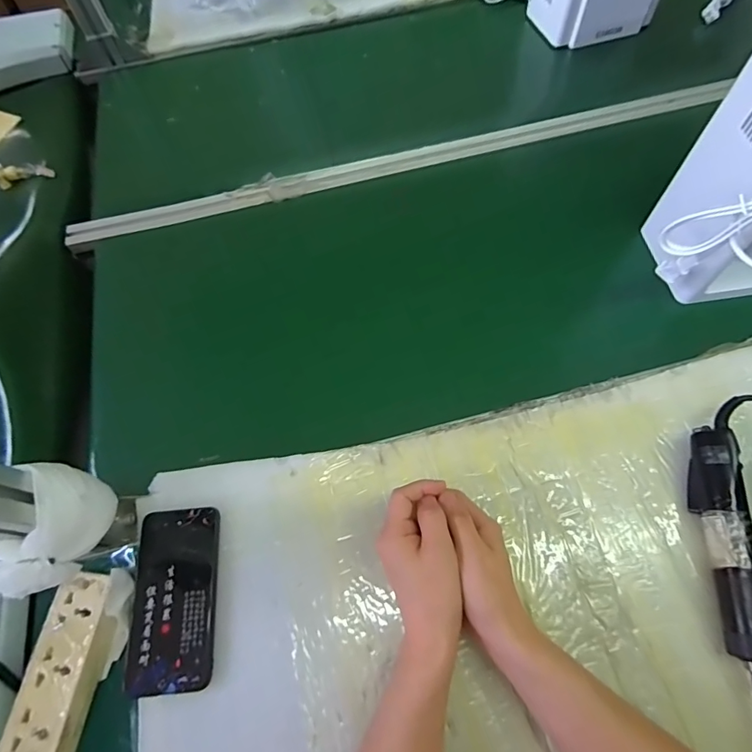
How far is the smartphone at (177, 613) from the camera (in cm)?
42.2
